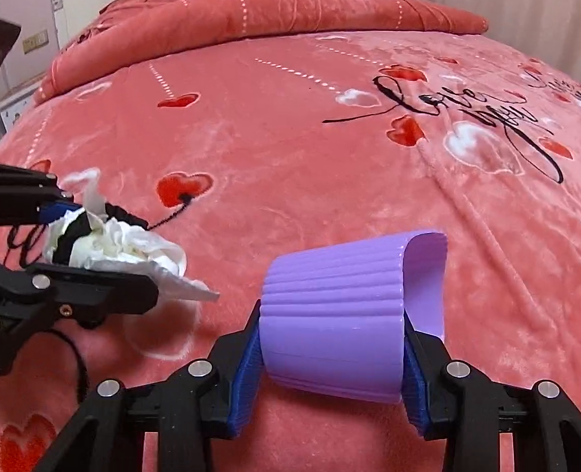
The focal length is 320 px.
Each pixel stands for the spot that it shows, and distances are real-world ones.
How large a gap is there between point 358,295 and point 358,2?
98.9 cm

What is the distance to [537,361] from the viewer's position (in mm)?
121

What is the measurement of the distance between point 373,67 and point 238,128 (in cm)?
31.5

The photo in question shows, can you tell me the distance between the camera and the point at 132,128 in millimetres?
330

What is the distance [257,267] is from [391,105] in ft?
0.927

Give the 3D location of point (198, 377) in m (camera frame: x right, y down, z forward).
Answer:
(-0.025, 0.037, 0.075)

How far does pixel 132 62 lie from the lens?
59.2 centimetres

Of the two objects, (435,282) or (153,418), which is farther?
(435,282)

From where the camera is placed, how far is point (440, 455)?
0.319ft

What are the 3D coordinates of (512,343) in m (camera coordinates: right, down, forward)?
(0.116, 0.059, 0.131)

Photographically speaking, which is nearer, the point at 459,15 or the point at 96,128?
the point at 96,128

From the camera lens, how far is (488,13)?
1.107m

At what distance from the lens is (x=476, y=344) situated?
134 millimetres

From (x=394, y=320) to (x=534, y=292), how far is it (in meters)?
0.140

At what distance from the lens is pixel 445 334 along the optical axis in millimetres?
140

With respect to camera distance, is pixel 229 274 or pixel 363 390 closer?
pixel 363 390

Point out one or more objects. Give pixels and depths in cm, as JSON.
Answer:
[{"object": "purple cup", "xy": [346, 324], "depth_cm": 9.0}, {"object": "bed", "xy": [326, 150], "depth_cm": 26.8}]

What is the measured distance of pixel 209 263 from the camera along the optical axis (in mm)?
179
